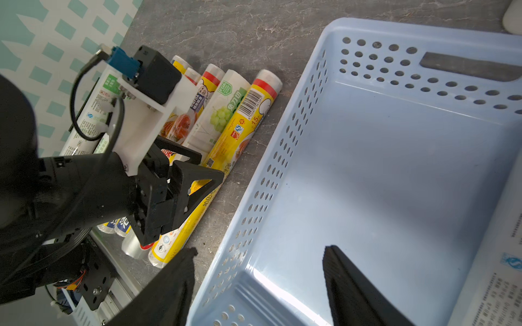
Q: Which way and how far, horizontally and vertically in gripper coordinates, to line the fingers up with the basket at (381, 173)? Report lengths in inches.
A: To line the gripper up with the basket at (381, 173) in its own frame, it should move 5.8 in to the right and 1.0 in down.
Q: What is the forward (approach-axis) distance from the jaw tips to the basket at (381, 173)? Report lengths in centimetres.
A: In the gripper's forward direction, the gap from the tips to the basket at (381, 173) measures 12.6 cm.
